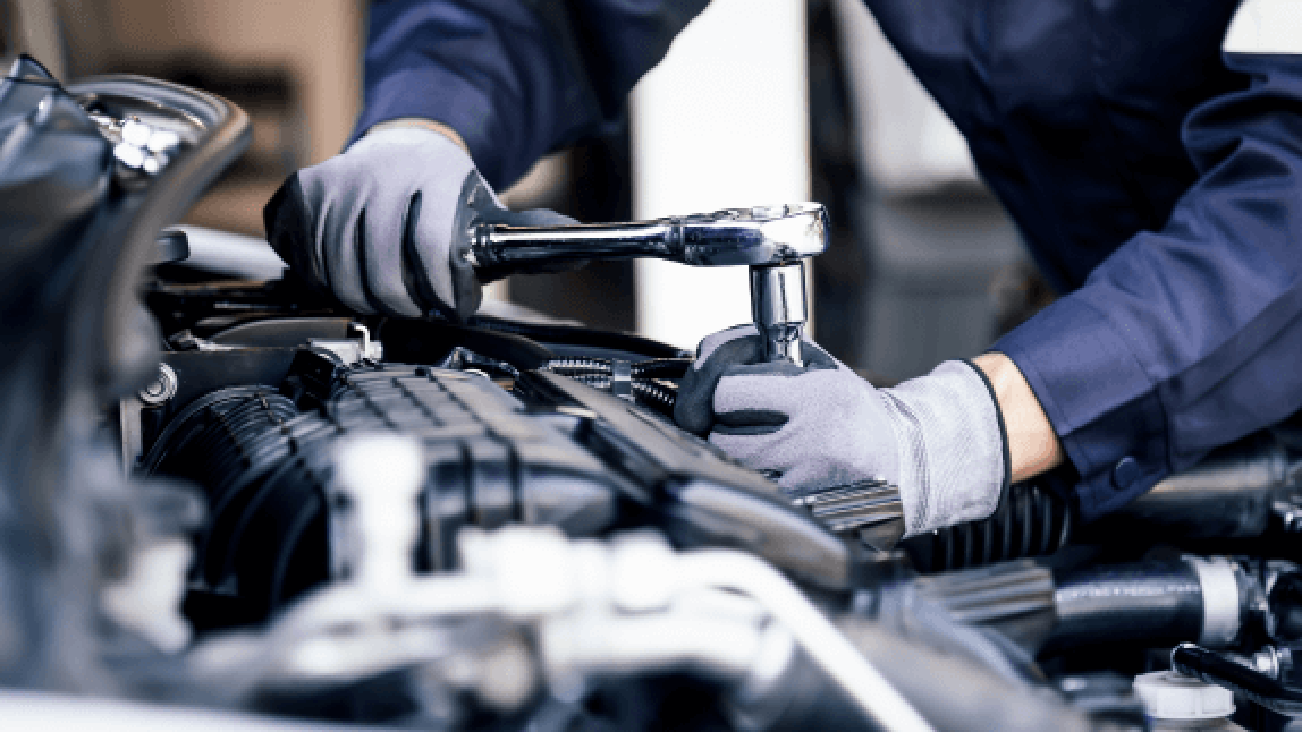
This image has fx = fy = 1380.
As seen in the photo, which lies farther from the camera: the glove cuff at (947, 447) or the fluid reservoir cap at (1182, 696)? The farther one is the glove cuff.
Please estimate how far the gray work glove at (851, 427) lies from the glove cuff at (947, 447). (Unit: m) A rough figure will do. Around 0.10 metres, point to point.
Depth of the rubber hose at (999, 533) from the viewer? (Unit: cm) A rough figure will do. About 85 centimetres from the camera.
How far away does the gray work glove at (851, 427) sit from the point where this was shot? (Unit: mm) About 748 millimetres from the camera.
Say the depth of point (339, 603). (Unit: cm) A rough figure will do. Its depth is about 44 centimetres.
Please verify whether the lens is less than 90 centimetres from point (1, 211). Yes
